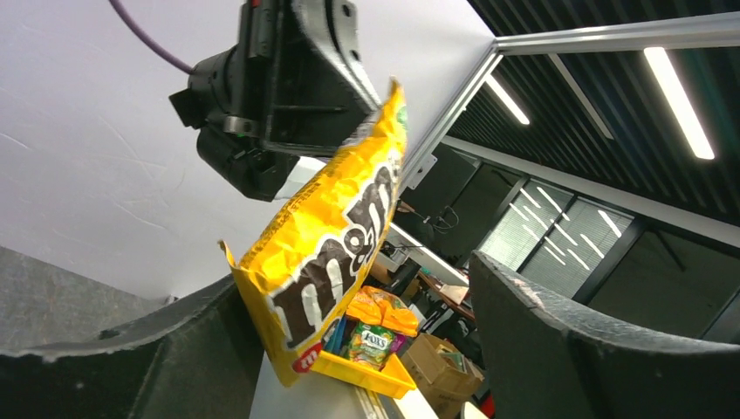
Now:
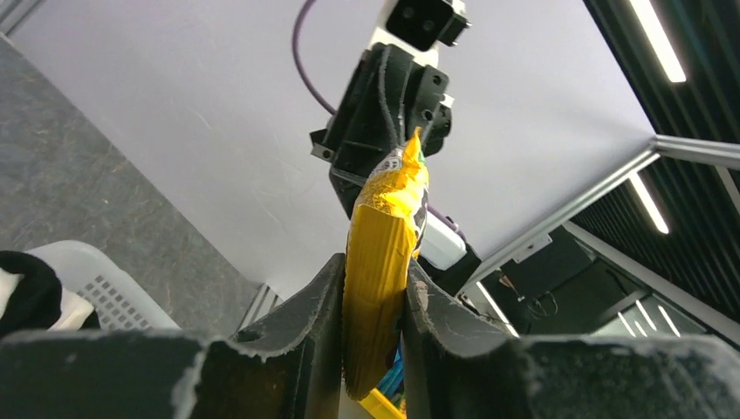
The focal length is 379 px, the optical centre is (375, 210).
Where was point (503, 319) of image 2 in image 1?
[417, 244]
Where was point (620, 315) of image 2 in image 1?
[511, 205]
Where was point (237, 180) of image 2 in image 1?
[91, 197]
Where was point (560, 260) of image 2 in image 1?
[450, 175]
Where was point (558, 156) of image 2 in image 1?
[419, 79]
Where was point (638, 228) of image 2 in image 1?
[505, 125]
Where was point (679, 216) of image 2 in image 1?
[533, 106]
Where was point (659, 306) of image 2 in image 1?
[537, 187]
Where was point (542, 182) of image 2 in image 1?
[412, 108]
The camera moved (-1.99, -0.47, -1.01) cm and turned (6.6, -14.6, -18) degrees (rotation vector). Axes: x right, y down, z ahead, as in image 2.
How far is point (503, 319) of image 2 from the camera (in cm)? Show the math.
Match in image 1: (417, 244)
Lens distortion: small
With the camera's turn undone = (417, 244) rotated by (-6.6, 14.6, 18) degrees = (499, 320)
Parallax in x = 499 - 503 = -4 px, too small to triangulate
Depth by eye: about 105.7 cm
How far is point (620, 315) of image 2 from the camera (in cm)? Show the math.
Match in image 1: (511, 205)
Lens distortion: small
With the camera's turn undone = (511, 205) rotated by (-6.6, 14.6, 18) degrees = (621, 316)
Parallax in x = 621 - 620 = 1 px, too small to triangulate
Depth by eye: about 464.5 cm
